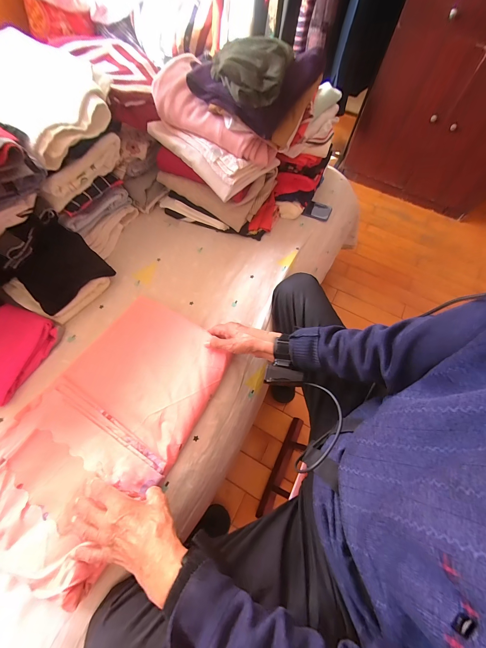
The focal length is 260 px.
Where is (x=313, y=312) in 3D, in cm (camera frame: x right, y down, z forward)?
(15.8, -2.6, 58.8)

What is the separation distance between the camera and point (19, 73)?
69.5 cm

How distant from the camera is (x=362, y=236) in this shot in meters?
1.41

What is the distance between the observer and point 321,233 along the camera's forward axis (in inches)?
33.79

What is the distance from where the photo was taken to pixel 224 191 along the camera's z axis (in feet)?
2.21

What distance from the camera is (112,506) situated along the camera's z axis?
364 mm

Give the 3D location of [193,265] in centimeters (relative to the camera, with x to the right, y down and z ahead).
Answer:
(-13.4, -15.9, 71.5)

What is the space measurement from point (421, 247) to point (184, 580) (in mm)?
1669

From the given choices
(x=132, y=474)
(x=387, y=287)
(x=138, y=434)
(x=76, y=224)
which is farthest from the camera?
(x=387, y=287)

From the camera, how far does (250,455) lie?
0.85 metres

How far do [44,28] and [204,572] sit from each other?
9.224ft

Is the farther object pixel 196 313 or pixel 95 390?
pixel 196 313

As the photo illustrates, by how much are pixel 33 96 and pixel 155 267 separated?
1.784ft

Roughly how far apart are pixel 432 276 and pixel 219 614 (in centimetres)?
155.4

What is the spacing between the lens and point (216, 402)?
544 mm

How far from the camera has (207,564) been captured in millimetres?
310

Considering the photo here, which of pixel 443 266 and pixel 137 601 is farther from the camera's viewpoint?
pixel 443 266

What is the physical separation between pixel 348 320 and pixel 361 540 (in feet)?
3.33

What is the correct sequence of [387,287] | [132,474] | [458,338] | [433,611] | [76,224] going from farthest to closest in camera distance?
[387,287] → [76,224] → [132,474] → [458,338] → [433,611]

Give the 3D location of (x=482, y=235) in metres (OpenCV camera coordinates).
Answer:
(1.338, -0.496, 1.464)

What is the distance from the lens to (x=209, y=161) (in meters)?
0.66

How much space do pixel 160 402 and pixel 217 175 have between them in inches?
21.91

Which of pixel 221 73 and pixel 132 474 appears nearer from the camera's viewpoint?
pixel 132 474
